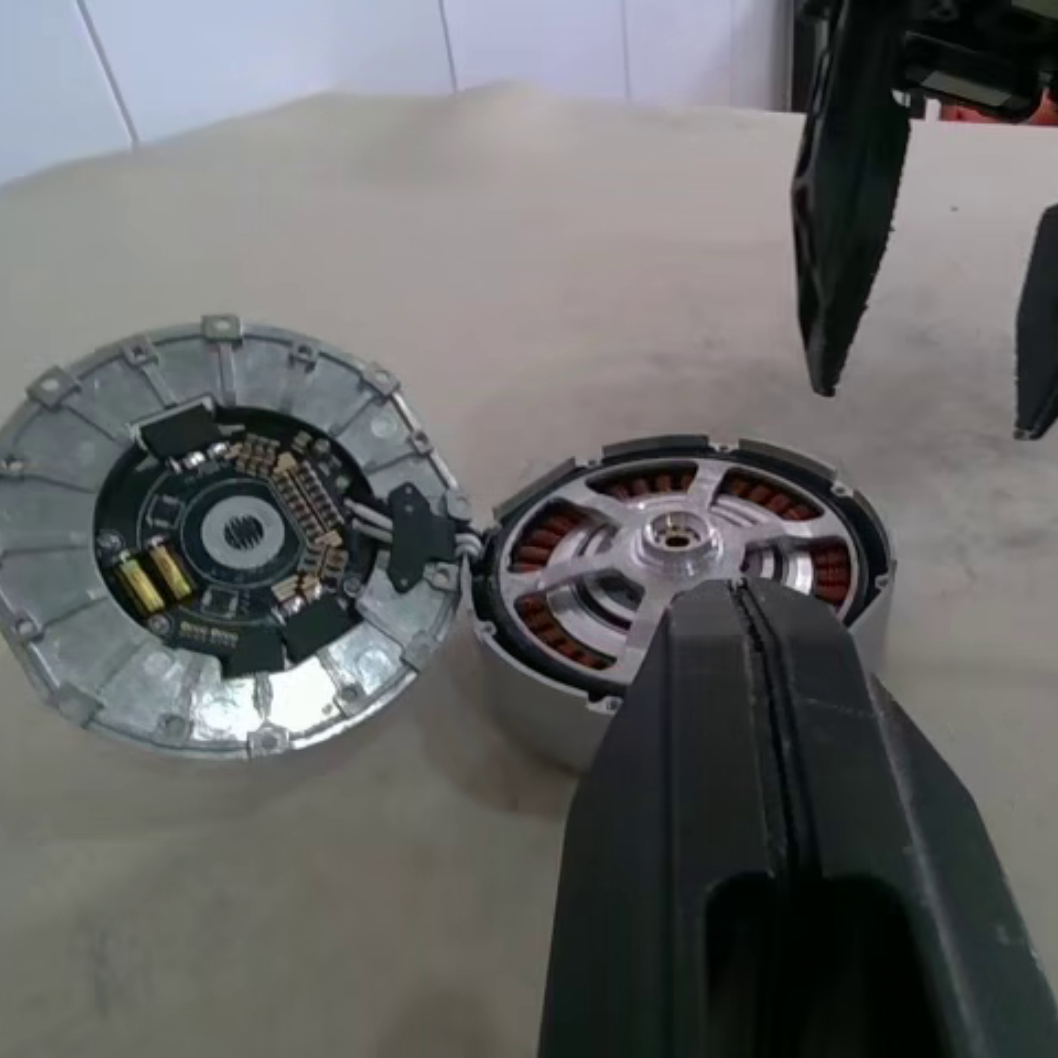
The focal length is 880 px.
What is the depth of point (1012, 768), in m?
0.164
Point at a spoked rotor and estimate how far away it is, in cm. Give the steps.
Position in the image: (616, 556)
Opposite edges: (482, 650), (870, 504)
Size in the image = √((870 - 482)² + (650 - 504)²) = 415 px
True size ≈ 8.7 cm
Depth = focal length × true size / size in the image = 880 × 8.7 / 415 = 18.4 cm
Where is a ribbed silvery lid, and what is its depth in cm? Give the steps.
Position in the image: (87, 664)
Opposite edges: (16, 656), (417, 422)
Size in the image = √((417 - 16)² + (656 - 422)²) = 464 px
True size ≈ 7.8 cm
Depth = focal length × true size / size in the image = 880 × 7.8 / 464 = 14.8 cm
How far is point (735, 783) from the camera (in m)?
0.062
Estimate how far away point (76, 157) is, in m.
0.599
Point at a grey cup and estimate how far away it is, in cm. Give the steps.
Position in the image: (878, 627)
Opposite edges: (480, 647), (874, 513)
Size in the image = √((874 - 480)² + (647 - 513)²) = 416 px
True size ≈ 8.6 cm
Depth = focal length × true size / size in the image = 880 × 8.6 / 416 = 18.2 cm
